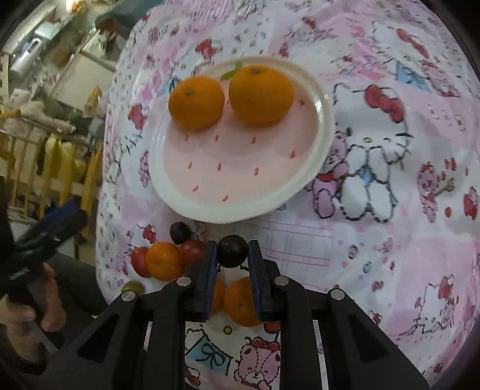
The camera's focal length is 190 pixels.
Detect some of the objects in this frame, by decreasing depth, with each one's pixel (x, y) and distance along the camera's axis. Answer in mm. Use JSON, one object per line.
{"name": "green round fruit", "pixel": [136, 287], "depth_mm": 192}
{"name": "red cherry tomato", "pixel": [138, 256], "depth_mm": 191}
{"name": "pink strawberry plate", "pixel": [230, 170], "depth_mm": 182}
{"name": "red cherry tomato", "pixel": [191, 251], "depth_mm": 165}

